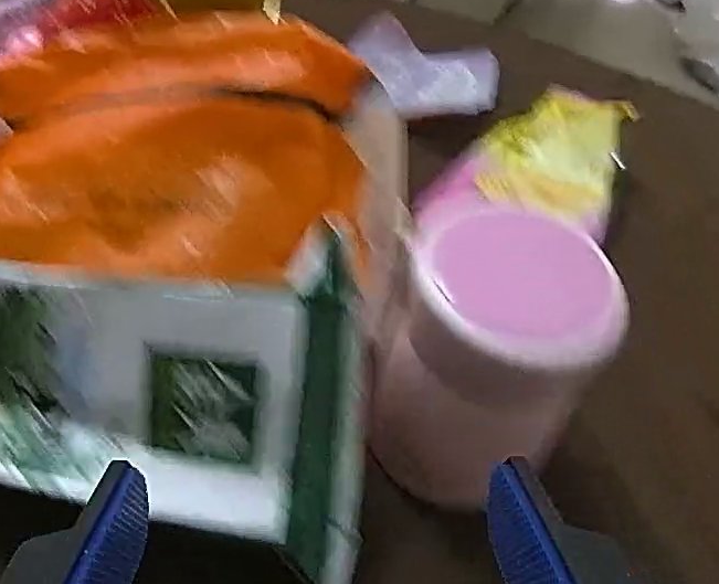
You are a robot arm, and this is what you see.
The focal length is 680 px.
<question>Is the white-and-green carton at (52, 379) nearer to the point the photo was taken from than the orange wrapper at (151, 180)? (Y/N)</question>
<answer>Y</answer>
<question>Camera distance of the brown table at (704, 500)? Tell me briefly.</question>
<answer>From the lens, the brown table at (704, 500) is about 0.186 meters away.</answer>
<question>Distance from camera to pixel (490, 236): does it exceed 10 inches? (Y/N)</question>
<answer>N</answer>
